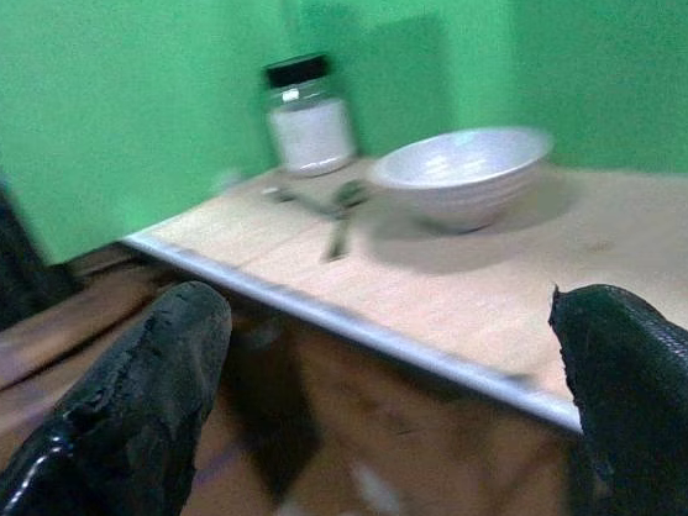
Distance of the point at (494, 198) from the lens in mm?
406
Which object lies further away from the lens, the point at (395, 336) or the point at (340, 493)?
point at (340, 493)
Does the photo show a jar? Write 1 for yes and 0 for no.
1
